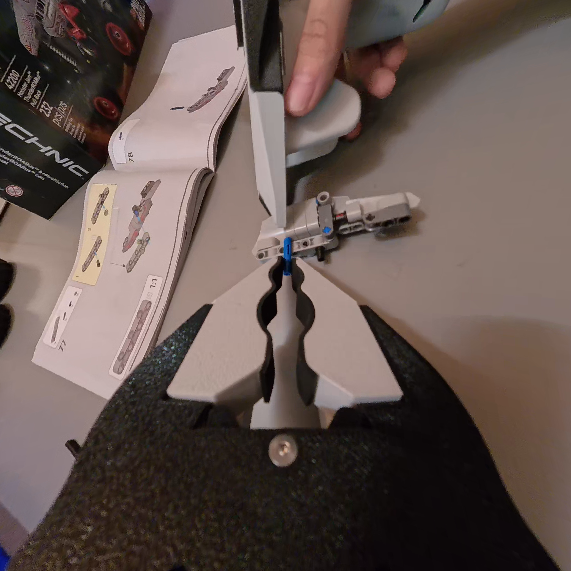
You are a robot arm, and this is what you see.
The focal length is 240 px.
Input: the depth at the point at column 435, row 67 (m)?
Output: 0.170 m, roughly.
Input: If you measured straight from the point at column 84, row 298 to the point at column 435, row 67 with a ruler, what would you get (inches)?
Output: Roughly 13.2 in.
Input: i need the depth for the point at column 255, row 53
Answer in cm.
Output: 10.3 cm from the camera.
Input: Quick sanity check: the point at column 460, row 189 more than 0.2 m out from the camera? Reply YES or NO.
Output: NO.
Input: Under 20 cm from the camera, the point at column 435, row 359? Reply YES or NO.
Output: YES.
